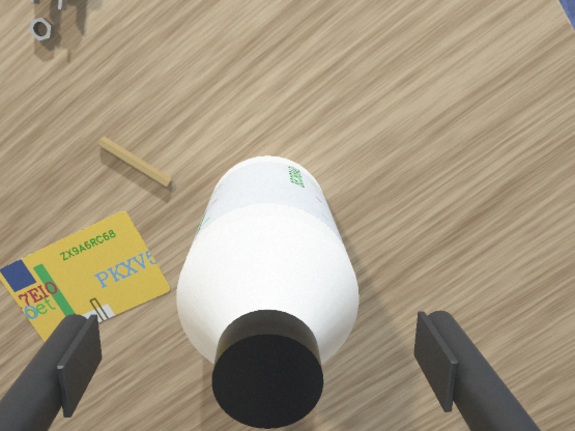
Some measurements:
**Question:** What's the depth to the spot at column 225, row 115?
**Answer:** 25.4 cm.

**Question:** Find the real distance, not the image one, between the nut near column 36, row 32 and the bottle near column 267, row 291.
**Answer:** About 18.5 cm, straight-line.

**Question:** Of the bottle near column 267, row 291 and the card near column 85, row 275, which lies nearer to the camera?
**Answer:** That's the bottle.

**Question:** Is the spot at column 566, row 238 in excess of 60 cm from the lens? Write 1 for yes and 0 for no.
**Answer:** 0

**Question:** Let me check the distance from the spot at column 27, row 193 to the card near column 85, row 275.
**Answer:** It's about 5.5 cm.

